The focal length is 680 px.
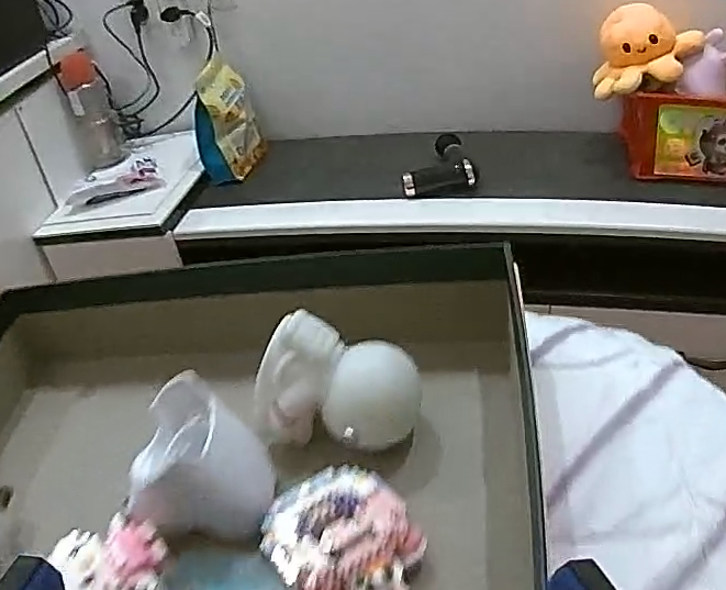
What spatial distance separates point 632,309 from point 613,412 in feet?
2.679

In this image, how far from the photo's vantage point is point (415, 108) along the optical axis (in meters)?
1.314

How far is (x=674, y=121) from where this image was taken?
1.005 meters

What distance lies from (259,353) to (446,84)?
3.442 feet

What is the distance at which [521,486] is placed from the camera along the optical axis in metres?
0.261

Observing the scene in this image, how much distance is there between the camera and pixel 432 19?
1.201 m

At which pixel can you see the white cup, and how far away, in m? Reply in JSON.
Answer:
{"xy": [205, 465], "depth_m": 0.230}

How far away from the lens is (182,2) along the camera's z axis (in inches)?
48.97

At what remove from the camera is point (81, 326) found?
0.352 m

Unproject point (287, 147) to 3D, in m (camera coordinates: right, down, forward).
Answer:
(-0.150, -0.303, 1.362)

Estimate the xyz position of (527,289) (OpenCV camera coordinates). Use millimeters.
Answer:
(264, -13, 1070)

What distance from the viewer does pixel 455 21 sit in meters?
1.195

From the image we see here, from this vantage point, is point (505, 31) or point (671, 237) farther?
point (505, 31)

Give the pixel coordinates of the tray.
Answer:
(518, 404)

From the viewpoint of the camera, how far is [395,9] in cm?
120.1

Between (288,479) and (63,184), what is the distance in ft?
3.915

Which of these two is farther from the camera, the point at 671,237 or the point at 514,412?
the point at 671,237

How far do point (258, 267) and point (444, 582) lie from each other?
171 mm

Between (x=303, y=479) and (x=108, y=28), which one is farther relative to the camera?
(x=108, y=28)
